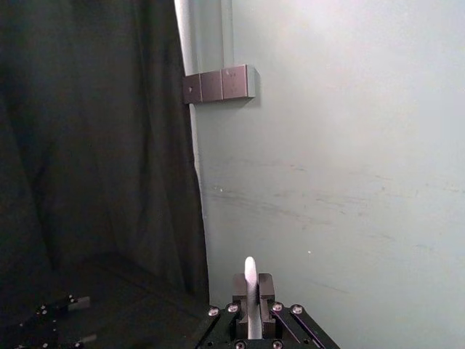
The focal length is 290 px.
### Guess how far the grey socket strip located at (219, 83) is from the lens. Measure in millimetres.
I'd say 846 millimetres.

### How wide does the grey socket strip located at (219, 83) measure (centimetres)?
Best guess: 8 centimetres.

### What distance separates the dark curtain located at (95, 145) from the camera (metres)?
Estimated at 0.87 metres.

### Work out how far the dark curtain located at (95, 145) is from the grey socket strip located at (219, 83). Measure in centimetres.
That's roughly 42 centimetres.

